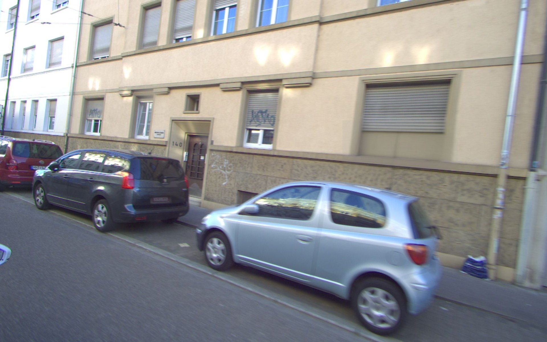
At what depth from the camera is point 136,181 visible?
5.45 meters

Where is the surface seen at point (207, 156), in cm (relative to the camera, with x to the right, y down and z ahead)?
(-222, -70, 933)

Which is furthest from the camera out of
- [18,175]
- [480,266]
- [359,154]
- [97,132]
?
[97,132]

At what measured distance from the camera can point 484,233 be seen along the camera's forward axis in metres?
5.46

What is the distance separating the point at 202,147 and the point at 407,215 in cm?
940

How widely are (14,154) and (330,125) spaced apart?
9034 mm

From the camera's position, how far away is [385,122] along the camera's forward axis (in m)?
6.72

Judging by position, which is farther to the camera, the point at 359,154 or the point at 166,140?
the point at 166,140

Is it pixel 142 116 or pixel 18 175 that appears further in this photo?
pixel 142 116

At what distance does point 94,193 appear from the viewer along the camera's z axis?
5703 mm

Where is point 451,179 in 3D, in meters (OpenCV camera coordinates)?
(3.65, 0.01, 5.78)

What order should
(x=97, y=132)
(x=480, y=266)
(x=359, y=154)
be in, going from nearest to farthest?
1. (x=480, y=266)
2. (x=359, y=154)
3. (x=97, y=132)

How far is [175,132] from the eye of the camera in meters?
10.4

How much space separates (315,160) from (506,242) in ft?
13.8

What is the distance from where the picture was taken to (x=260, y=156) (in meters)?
8.24

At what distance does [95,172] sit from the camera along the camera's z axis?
19.2 feet

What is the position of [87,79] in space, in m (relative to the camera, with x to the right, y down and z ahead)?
(-9.20, -4.69, 13.77)

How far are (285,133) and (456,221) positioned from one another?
14.8 ft

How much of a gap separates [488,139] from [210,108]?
7607 mm

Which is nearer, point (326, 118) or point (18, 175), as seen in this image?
point (326, 118)

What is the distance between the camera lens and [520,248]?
5121 millimetres

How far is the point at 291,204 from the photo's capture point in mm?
5000

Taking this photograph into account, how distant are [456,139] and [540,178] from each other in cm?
148
